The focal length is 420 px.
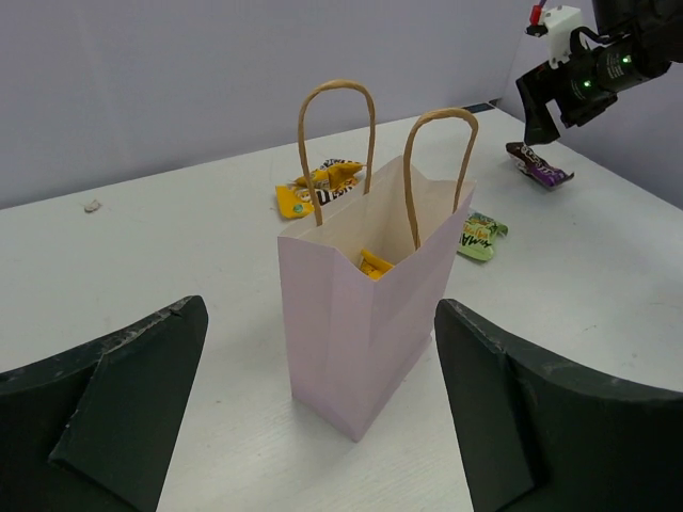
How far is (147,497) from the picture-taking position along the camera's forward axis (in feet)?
0.351

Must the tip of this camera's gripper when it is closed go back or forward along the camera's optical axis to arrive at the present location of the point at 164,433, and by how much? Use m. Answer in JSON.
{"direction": "back", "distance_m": 0.032}

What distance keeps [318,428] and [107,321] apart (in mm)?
272

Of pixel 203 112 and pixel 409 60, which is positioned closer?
pixel 203 112

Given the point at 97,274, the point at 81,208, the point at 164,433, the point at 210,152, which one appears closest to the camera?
the point at 164,433

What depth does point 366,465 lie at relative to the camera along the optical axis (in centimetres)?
37.3

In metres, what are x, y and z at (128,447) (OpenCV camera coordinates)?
(-0.048, 0.044, 0.097)

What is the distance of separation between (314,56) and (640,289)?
1.975 feet

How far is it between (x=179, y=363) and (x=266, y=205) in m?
0.530

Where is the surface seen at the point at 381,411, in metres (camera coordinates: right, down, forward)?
(0.047, 0.148, 0.410)

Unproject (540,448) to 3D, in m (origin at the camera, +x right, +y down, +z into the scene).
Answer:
(0.037, 0.033, 0.073)

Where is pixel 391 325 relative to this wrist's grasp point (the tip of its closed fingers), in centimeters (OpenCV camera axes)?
(4.8, 3.2, 15.9)

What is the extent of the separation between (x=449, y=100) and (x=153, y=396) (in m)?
0.939

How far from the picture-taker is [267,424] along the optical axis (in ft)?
1.303

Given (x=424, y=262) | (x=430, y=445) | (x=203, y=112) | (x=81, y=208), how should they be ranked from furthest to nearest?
(x=203, y=112)
(x=81, y=208)
(x=430, y=445)
(x=424, y=262)

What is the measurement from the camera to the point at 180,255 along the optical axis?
1.825 feet

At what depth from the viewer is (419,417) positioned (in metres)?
0.407

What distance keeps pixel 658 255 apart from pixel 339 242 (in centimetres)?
51.8

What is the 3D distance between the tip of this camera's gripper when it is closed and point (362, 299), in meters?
0.121

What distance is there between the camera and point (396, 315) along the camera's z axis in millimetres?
306

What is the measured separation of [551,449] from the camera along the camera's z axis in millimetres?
70

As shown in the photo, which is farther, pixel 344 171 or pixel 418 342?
pixel 344 171

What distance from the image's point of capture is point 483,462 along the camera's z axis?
10.1cm

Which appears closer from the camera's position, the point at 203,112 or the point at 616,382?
the point at 616,382

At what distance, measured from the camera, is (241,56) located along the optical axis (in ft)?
2.133

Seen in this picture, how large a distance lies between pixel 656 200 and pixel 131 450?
849 millimetres

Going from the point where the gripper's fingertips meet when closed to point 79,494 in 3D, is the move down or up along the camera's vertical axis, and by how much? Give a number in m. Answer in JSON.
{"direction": "down", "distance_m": 0.029}
